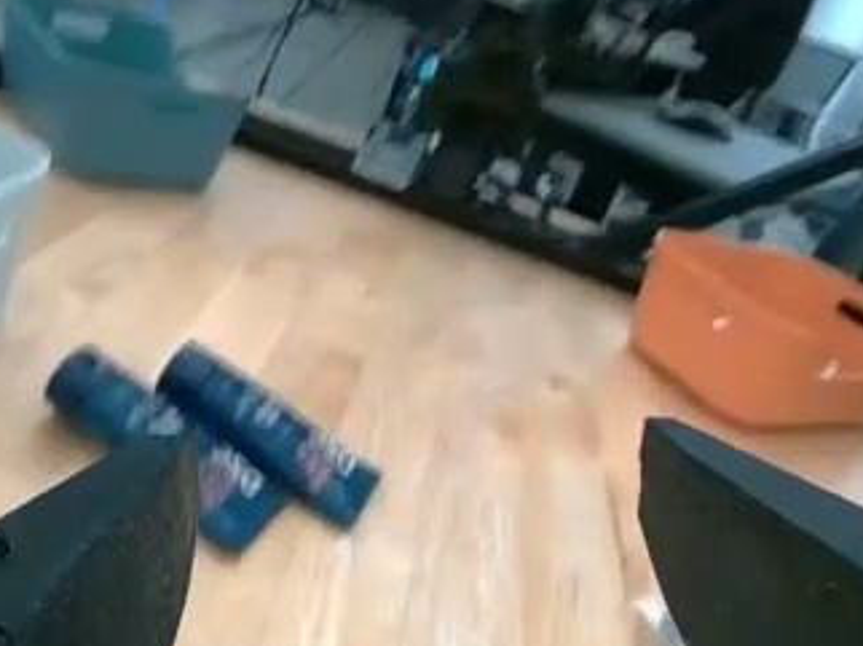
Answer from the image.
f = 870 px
- How far is the dark blue tube at pixel x=210, y=392 from the end effector fingertips? Tell me briefly.
- The dark blue tube at pixel x=210, y=392 sits 265 mm from the gripper's fingertips.
